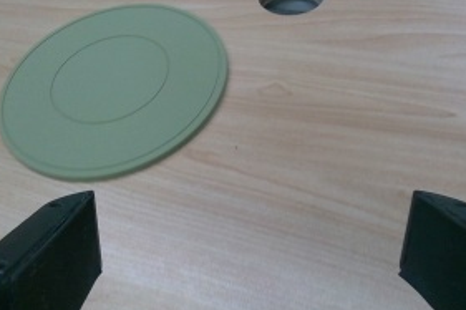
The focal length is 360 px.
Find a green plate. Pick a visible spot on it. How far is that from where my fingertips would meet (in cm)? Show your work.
Where the fingertips would meet: pixel (248, 204), depth ≈ 11.2 cm
Green plate: pixel (111, 95), depth ≈ 24.3 cm
Forward = object depth - fingertip depth = 24.3 - 11.2 = 13.1 cm
Right of the fingertips ≈ -8.2 cm
Down from the fingertips ≈ -6.6 cm
Total distance = √(forward² + right² + down²) = √(13.1² + (-8.2)² + (-6.6)²) = 16.8 cm
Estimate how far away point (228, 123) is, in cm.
21.9
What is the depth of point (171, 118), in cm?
22.6
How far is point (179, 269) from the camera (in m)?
0.177
